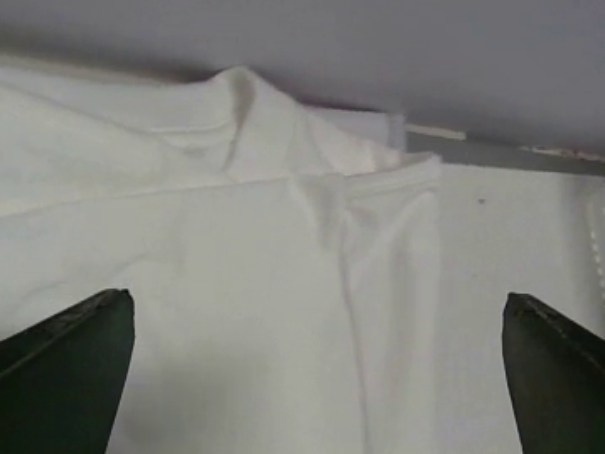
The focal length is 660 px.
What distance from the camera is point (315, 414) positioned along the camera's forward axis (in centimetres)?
26.1

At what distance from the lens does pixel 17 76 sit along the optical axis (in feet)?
0.683

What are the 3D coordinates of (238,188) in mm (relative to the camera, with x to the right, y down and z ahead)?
(-24, -15, 254)

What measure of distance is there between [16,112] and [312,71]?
0.113 meters

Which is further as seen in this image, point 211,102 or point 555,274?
point 555,274

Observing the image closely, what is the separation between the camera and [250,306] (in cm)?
24.8

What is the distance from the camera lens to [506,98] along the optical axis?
333 millimetres

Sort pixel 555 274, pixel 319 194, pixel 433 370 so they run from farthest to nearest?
pixel 555 274
pixel 433 370
pixel 319 194

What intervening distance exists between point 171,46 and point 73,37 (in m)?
0.032

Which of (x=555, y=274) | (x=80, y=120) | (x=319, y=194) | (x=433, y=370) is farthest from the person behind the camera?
(x=555, y=274)

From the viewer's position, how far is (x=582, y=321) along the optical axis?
442mm

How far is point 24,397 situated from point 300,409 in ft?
0.543

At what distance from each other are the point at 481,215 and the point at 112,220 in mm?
226

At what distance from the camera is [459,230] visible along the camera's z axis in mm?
355

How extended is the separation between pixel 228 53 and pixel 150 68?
0.030m

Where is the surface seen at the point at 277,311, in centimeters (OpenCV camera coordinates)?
(-1.0, 3.3, 25.6)

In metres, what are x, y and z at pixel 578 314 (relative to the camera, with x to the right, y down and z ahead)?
(0.188, 0.060, 0.439)

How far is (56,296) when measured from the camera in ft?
0.654

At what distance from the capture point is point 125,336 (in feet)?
0.488

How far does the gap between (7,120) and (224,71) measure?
8.4 centimetres

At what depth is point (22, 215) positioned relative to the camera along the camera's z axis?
0.197 meters

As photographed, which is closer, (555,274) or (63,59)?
(63,59)
